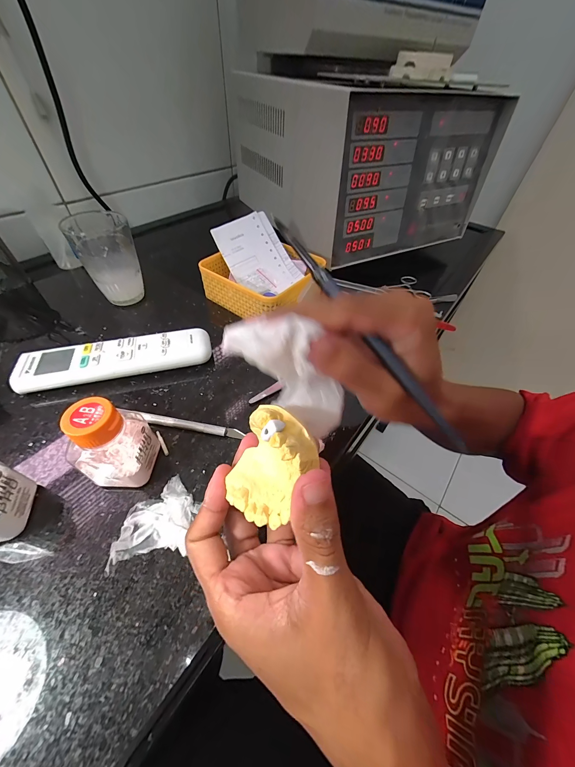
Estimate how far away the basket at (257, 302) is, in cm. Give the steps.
Opposite edges: (199, 262), (316, 291)
Actual span ≈ 17.0 cm
Span in the image = sqrt((316 - 199)^2 + (291 - 262)^2) = 121 px
Focal length ≈ 270 px
Depth = focal length * actual span / span in the image = 270 * 17.0 / 121 = 37.9 cm
